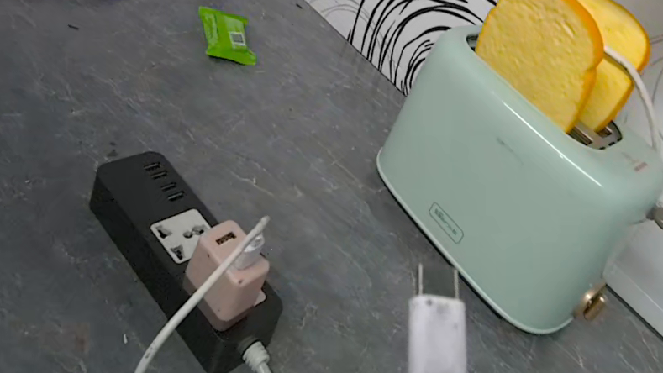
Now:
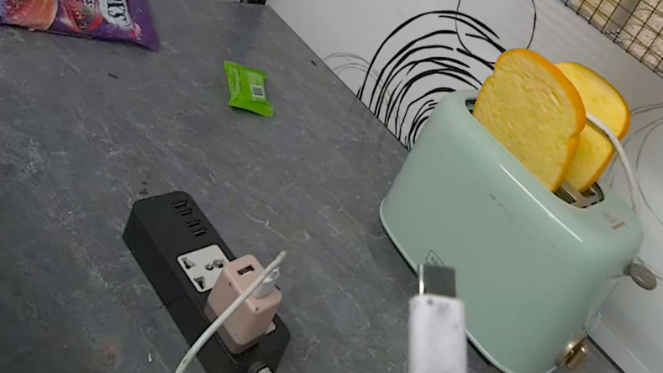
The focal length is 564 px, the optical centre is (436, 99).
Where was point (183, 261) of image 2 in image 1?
[158, 230]
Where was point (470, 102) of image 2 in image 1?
[472, 39]
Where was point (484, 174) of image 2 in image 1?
[490, 117]
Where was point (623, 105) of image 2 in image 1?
[641, 34]
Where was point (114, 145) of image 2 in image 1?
[77, 104]
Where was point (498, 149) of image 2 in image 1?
[505, 88]
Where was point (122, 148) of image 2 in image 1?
[86, 106]
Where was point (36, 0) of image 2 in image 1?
out of view
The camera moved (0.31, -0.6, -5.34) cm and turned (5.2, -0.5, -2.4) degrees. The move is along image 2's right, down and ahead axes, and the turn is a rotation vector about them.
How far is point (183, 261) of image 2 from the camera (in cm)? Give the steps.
Same point in image 1: (158, 230)
Lens distortion: small, but non-square pixels can throw off triangulation
Depth by eye ≈ 41.8 cm
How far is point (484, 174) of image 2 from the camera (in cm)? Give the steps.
Same point in image 1: (490, 117)
Lens distortion: small
Without the rotation = (490, 117) rotated by (-5.2, 0.5, 2.4) degrees = (493, 171)
Shift in x = 493 - 484 = 9 px, too small to triangulate
Depth by eye ≈ 50.2 cm
